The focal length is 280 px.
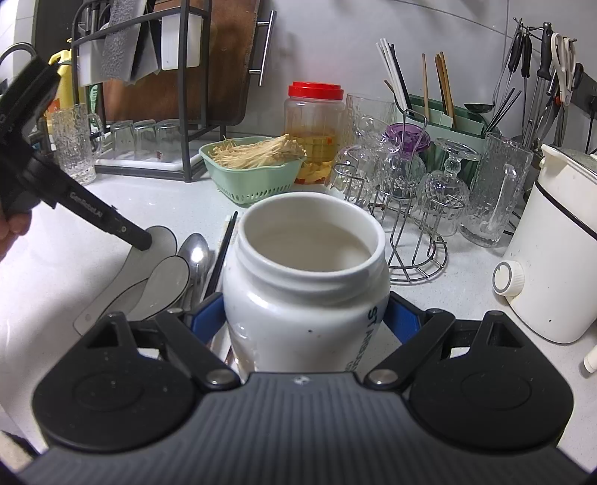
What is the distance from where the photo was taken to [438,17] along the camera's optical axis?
0.33 meters

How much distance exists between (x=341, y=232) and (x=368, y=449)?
0.319 feet

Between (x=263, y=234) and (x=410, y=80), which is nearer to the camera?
(x=263, y=234)

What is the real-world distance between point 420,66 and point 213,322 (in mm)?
505

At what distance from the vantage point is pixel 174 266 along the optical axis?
0.22 m

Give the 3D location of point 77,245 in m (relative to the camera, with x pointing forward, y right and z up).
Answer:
(0.269, -0.289, -0.017)

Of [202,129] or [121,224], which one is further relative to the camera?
[202,129]

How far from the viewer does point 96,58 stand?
33.2cm

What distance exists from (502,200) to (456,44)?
0.31 metres

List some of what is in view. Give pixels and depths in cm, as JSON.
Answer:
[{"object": "white jar", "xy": [305, 284], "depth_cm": 8.5}, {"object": "white ceramic spoon", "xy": [149, 260], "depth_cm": 23.3}]

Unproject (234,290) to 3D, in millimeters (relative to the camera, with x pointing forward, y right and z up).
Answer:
(96, -24, -21)

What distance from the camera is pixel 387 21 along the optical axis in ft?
1.19

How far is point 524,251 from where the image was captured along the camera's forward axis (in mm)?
225

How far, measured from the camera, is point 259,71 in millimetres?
414

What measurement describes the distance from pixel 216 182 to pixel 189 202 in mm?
49

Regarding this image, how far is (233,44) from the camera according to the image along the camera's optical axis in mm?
399

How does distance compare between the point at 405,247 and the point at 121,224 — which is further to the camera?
the point at 405,247

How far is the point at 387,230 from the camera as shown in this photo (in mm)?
349
